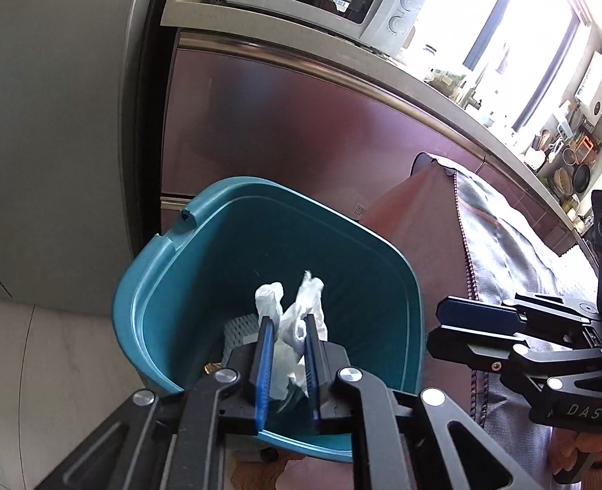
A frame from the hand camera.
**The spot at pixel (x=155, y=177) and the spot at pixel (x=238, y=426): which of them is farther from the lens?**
The spot at pixel (x=155, y=177).

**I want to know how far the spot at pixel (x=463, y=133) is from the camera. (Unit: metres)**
~0.491 metres.

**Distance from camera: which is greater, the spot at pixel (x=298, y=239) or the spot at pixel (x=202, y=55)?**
The spot at pixel (x=202, y=55).

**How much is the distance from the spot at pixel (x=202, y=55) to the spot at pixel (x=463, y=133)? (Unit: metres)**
~0.540 metres.

